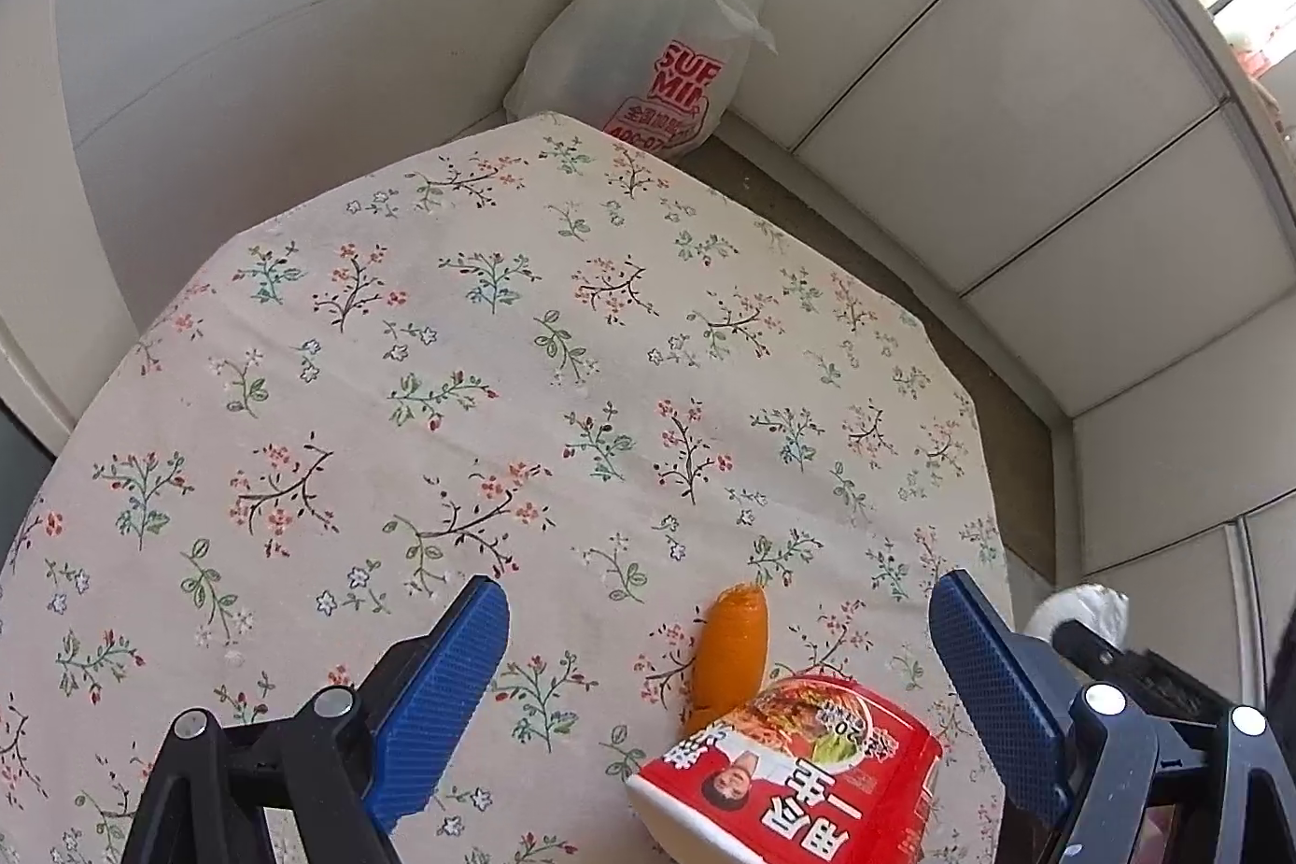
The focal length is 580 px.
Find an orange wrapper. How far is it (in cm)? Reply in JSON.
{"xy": [730, 647], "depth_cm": 25.3}
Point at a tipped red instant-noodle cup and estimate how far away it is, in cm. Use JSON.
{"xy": [804, 790], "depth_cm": 17.4}
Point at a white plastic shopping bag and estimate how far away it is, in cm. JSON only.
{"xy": [655, 26], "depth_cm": 56.5}
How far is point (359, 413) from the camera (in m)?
0.22
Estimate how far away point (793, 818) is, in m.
0.17
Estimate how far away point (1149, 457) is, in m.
0.84
